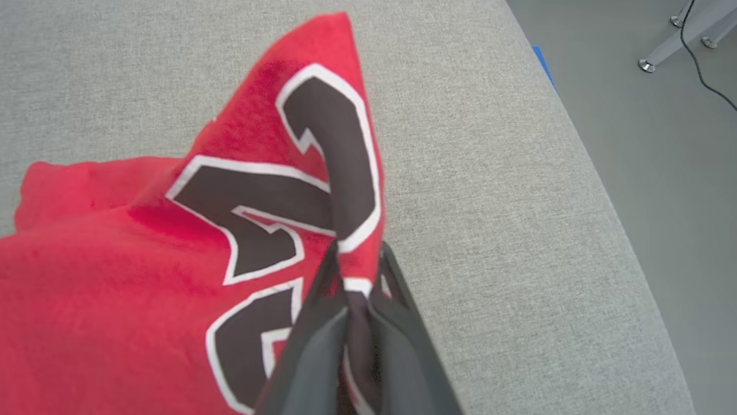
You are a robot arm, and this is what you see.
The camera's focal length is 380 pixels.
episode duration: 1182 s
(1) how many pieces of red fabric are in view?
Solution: just one
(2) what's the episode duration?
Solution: 1182 s
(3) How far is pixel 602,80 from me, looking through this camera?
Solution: around 1032 millimeters
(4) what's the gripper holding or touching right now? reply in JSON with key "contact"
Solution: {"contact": "red cloth"}
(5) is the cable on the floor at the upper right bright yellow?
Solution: No, that cable is black.
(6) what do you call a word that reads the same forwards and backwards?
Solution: It's called a palindrome.
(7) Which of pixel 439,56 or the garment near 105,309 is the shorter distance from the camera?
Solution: the garment near 105,309
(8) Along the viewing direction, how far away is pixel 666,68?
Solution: around 1090 millimeters
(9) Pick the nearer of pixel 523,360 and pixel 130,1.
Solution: pixel 523,360
